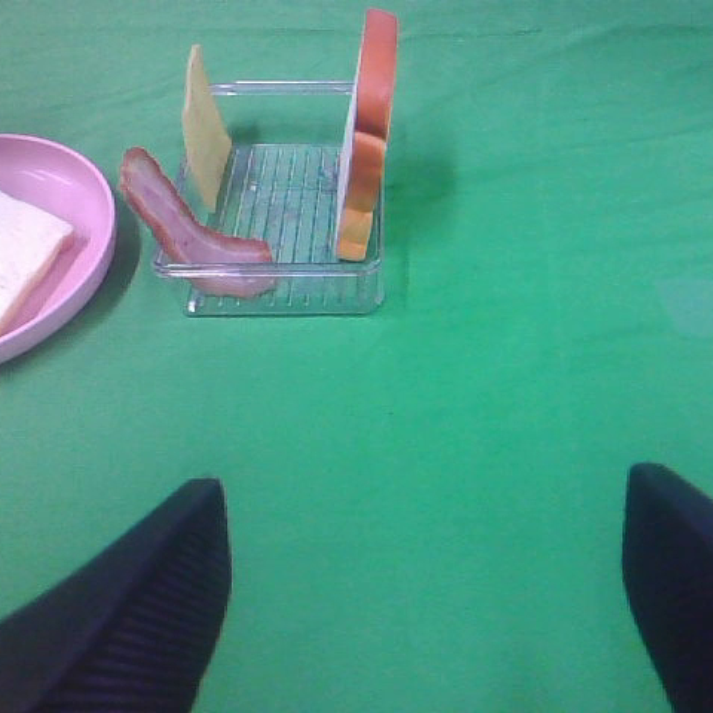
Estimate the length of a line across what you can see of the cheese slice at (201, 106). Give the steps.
Physical size ≈ 9.9 cm
Edges: (192, 48), (216, 196)
Apparent size = √((216 − 192)² + (196 − 48)²) = 150 px
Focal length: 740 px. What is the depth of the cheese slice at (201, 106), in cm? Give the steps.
Distance = focal length × physical size ÷ apparent size = 740 × 9.9 ÷ 150 = 48.8 cm
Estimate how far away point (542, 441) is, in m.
0.408
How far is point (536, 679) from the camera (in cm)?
33.1
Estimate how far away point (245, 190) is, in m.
0.539
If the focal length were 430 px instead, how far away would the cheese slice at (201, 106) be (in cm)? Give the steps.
Distance = focal length × physical size ÷ apparent size = 430 × 9.9 ÷ 150 = 28.4 cm
